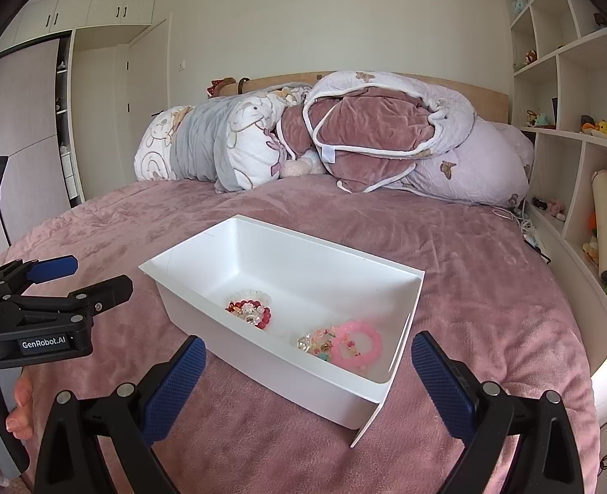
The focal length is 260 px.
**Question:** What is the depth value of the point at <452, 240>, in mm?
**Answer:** 532 mm

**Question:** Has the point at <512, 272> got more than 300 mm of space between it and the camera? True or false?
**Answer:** True

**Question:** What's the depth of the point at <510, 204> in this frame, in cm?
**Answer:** 69 cm

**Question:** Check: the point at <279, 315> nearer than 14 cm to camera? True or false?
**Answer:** False

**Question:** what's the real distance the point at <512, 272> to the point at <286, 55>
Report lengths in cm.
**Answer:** 161 cm

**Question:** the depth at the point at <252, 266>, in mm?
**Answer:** 407 mm

